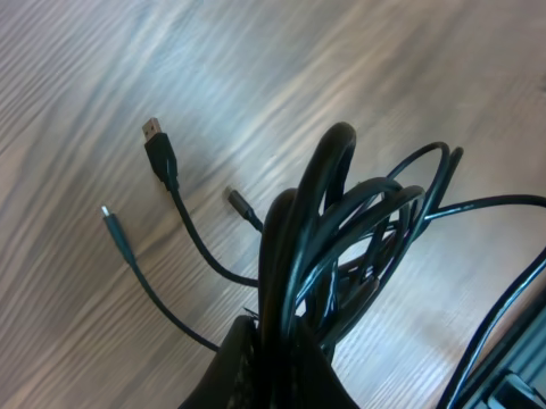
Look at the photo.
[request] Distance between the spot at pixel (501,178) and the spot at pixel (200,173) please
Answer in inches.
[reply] 12.1
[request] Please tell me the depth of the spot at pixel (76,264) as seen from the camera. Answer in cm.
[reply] 30.3
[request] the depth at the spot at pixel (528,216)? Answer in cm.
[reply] 39.7
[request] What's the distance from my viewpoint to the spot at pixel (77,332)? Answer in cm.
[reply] 31.1
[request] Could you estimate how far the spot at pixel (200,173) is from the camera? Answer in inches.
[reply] 12.3
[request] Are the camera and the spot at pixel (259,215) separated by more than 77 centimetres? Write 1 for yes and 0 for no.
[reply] 0
